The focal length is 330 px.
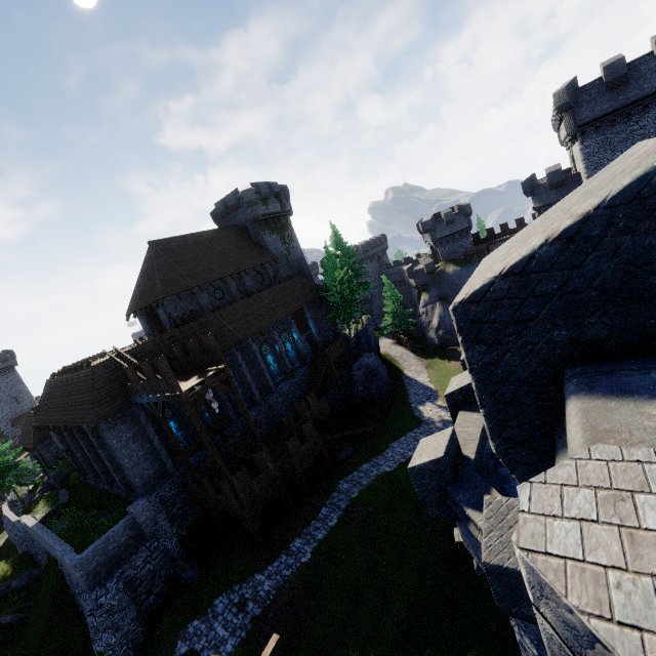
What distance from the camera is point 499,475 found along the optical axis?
10148 millimetres

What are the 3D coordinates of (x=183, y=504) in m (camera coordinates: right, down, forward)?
(-9.95, 12.21, 22.66)

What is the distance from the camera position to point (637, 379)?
5.08 ft

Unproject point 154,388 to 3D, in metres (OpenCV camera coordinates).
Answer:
(-10.16, 3.56, 19.17)

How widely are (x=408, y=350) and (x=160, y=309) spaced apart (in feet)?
109

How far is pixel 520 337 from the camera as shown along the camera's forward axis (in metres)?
1.98

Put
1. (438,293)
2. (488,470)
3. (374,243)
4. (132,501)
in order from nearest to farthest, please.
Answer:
(488,470)
(132,501)
(438,293)
(374,243)

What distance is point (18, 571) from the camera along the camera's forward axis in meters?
27.2

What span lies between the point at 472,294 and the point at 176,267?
107 ft

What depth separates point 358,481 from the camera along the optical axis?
2483 centimetres

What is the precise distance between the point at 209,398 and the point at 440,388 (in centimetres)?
2529

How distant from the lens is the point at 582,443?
1333 mm

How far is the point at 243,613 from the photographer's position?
16828 millimetres

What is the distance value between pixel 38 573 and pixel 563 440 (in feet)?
134

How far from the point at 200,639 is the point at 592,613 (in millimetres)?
22769

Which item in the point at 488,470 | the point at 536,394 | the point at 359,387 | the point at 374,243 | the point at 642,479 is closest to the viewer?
the point at 642,479

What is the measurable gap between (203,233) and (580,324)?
38.4m

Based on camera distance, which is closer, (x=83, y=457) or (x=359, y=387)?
(x=83, y=457)

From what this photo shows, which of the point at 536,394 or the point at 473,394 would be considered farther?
the point at 473,394

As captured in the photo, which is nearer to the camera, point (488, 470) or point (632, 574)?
point (632, 574)

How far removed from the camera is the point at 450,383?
1329cm

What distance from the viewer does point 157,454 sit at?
22.8 m

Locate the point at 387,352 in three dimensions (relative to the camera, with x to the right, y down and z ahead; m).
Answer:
(8.85, 3.56, 48.44)
